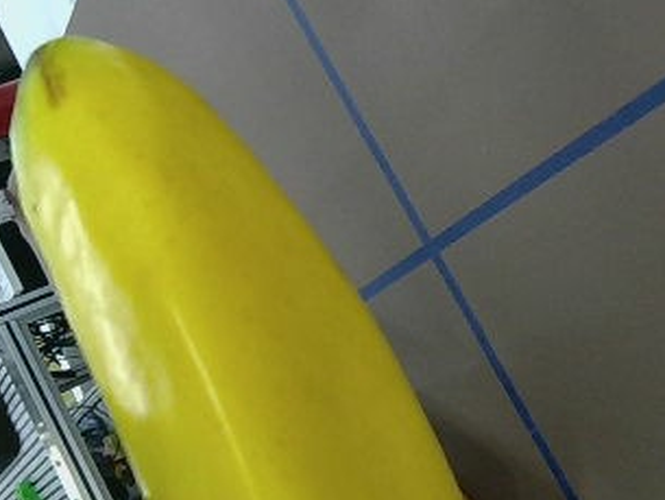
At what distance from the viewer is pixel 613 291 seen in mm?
565

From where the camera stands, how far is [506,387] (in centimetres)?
67.0

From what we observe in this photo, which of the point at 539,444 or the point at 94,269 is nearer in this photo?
the point at 94,269

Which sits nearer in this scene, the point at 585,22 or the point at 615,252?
the point at 585,22

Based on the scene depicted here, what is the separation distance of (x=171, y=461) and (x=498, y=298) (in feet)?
1.701

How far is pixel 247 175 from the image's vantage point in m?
0.161

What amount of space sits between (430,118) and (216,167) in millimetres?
489

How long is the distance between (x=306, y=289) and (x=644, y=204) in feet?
1.351

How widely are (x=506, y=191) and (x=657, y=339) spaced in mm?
121

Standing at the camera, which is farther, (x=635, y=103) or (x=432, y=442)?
(x=635, y=103)

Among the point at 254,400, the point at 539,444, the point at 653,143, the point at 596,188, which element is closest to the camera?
the point at 254,400

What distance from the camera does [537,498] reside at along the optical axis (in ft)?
2.258

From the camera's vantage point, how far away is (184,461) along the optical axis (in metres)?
0.141

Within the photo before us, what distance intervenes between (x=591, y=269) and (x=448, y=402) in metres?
0.198

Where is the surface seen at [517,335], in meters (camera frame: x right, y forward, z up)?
(0.117, 0.643, -0.054)

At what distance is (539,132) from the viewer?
0.566 metres

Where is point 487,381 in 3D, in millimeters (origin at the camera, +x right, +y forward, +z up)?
(104, 684, -88)

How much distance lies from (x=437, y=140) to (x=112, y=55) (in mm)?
473

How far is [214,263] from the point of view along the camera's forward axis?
0.146 m

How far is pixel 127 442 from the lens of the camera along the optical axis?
0.154 m

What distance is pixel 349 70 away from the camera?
2.233 ft

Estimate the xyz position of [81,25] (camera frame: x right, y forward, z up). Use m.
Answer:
(-0.251, 0.997, 0.225)

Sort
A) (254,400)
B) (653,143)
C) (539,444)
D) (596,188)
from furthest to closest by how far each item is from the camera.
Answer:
(539,444), (596,188), (653,143), (254,400)
